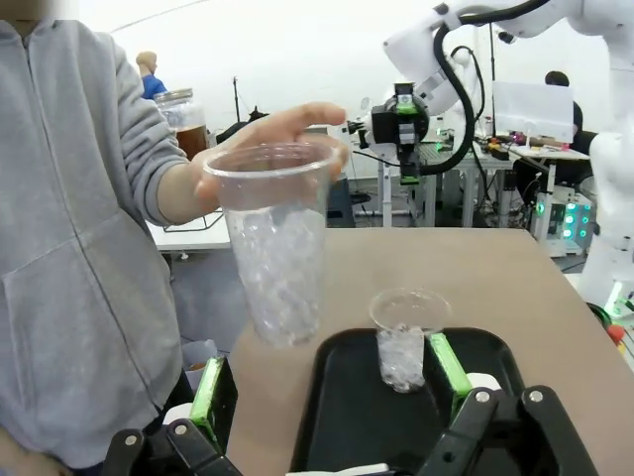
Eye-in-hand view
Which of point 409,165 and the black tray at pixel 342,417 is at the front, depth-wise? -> The black tray at pixel 342,417.
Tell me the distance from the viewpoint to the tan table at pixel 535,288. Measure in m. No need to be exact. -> Approx. 0.57 metres.
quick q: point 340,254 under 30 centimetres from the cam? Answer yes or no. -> No.
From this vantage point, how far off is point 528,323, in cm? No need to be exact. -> Approx. 49 centimetres.
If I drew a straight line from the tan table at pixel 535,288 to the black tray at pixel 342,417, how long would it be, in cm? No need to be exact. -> Approx. 44 centimetres.
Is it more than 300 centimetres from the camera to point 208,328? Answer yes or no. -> No.
